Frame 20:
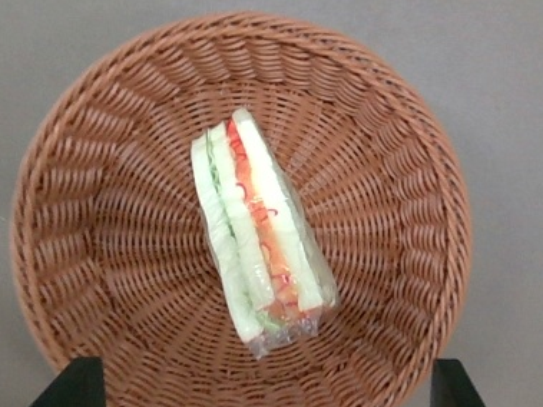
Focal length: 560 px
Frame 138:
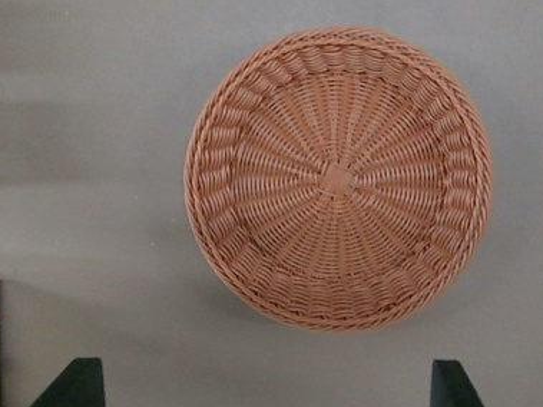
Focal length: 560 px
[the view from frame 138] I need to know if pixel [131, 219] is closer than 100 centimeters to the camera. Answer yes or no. yes
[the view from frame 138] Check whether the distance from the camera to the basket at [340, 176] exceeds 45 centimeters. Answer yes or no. yes
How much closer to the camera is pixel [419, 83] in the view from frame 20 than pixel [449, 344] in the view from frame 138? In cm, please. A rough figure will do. 21 centimeters
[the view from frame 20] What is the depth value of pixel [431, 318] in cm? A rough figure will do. 36 centimeters
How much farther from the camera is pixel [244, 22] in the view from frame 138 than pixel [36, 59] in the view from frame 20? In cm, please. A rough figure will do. 16 centimeters
